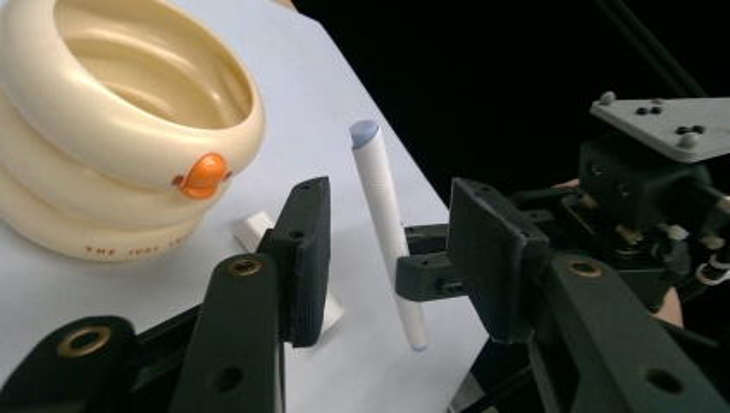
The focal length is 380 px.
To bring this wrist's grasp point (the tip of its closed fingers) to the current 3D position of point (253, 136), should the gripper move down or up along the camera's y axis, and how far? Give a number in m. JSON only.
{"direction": "up", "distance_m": 0.034}

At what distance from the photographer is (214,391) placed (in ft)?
0.16

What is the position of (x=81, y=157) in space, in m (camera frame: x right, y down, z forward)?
(-0.101, -0.018, 0.132)

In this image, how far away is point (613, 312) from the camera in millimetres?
61

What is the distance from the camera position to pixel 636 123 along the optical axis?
0.16 metres

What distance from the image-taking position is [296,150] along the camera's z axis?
0.35m

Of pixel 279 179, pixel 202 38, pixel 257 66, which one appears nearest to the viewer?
pixel 202 38

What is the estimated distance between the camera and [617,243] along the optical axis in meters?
0.17

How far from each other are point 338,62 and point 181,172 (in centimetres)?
43.9

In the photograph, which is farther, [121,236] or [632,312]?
[121,236]

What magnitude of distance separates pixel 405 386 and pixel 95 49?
29.1cm

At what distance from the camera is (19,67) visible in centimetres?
12.2

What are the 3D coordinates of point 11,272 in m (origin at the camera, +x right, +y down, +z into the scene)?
(-0.154, 0.029, 0.162)

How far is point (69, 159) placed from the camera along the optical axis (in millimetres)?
139

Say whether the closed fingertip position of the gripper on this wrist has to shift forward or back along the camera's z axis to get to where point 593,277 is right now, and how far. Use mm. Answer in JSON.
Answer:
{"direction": "back", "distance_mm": 43}

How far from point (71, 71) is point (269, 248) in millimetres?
105

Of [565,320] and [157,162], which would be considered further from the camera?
[157,162]

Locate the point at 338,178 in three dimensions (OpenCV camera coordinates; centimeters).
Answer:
(-2.7, -2.9, 37.7)

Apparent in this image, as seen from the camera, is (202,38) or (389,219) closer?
(389,219)

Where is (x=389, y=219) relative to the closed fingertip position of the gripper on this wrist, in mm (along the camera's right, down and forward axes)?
(1, 3, 49)

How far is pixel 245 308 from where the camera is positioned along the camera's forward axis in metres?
0.06

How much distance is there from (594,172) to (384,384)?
0.654ft

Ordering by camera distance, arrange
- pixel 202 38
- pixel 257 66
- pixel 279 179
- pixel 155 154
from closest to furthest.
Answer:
pixel 155 154 → pixel 202 38 → pixel 279 179 → pixel 257 66

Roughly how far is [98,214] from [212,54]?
98mm

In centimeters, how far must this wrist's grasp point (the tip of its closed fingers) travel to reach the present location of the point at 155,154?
9.3

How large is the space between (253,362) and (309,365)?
0.673ft

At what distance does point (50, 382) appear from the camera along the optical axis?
50mm
